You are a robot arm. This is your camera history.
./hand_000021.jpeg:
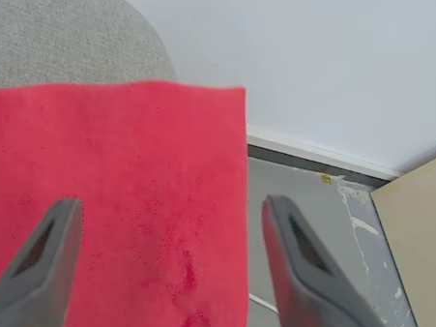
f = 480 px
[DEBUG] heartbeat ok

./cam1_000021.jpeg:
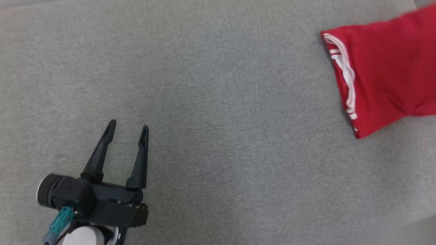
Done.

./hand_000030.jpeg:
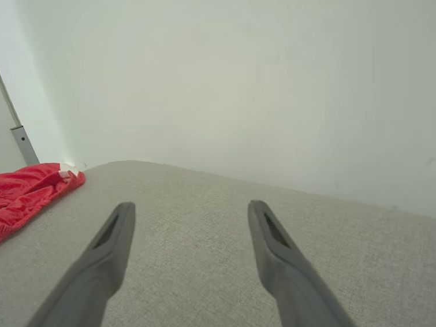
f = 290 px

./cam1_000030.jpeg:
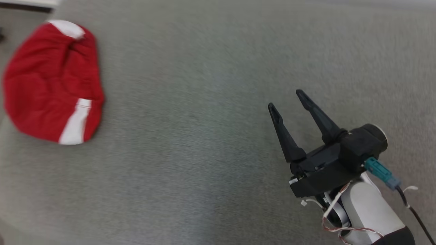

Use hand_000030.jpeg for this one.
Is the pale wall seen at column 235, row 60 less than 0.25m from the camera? No.
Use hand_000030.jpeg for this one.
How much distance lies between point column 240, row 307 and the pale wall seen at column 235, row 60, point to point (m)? I get 0.468m.
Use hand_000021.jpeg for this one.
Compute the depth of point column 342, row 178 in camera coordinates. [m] About 1.031m.
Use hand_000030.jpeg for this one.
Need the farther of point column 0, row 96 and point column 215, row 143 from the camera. Point column 0, row 96 sits farther back.
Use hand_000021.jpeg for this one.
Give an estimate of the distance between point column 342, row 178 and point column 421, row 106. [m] It comes to 0.248m.
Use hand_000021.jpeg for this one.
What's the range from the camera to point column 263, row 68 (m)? 0.694m from the camera.
